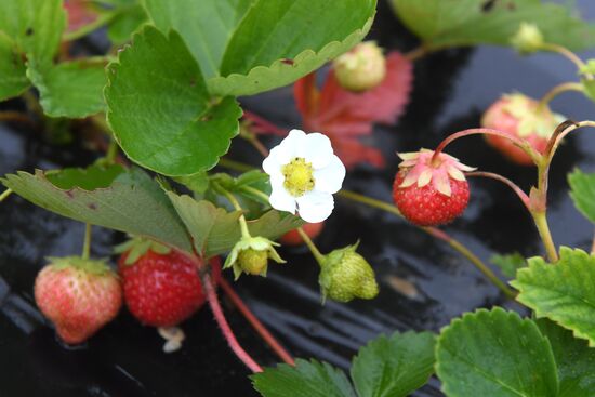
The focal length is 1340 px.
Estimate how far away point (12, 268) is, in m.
0.338
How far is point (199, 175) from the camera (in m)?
0.300
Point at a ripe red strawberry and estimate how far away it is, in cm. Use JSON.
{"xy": [161, 282], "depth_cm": 32.9}
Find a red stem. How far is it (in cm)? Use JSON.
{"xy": [487, 132], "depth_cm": 29.2}
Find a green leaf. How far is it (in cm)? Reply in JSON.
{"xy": [167, 107], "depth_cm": 31.5}
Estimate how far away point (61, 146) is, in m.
0.377
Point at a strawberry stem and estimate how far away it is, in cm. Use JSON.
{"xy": [397, 213], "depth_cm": 36.6}
